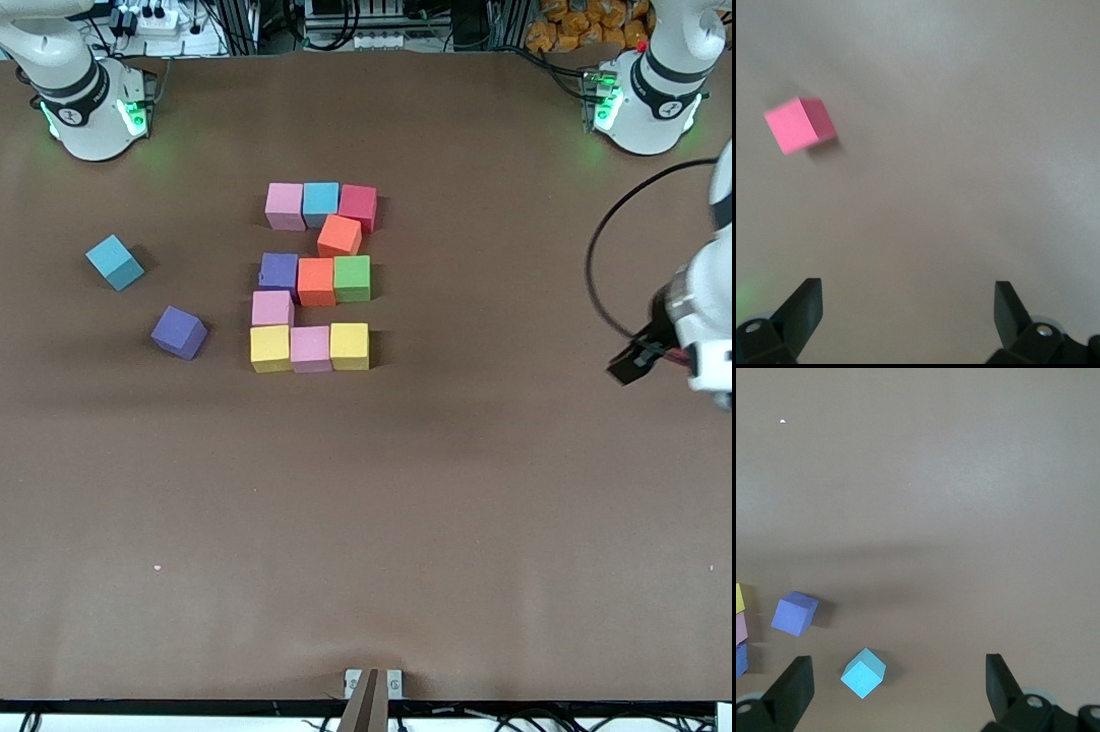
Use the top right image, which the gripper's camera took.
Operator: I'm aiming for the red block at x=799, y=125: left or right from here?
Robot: left
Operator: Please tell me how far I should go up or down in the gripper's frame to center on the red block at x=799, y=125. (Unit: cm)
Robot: Looks like 12.3 cm up.
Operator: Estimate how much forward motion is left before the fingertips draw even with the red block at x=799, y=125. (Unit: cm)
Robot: It's 25.1 cm.
